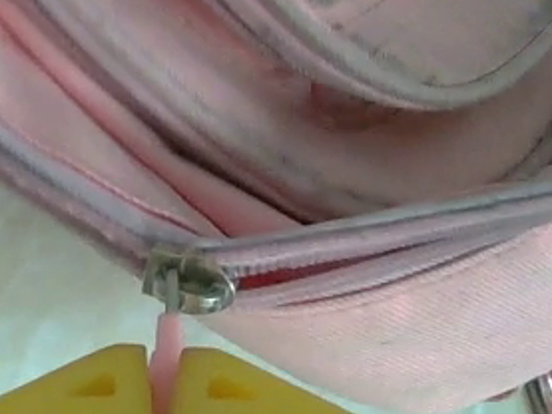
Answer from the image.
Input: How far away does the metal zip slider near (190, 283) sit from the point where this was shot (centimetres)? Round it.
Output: 11 cm
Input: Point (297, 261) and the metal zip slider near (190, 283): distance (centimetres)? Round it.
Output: 2 cm
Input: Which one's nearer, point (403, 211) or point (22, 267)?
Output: point (403, 211)
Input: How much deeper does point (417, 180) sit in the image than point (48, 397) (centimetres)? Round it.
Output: 9 cm
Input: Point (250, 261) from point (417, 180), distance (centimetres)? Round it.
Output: 7 cm
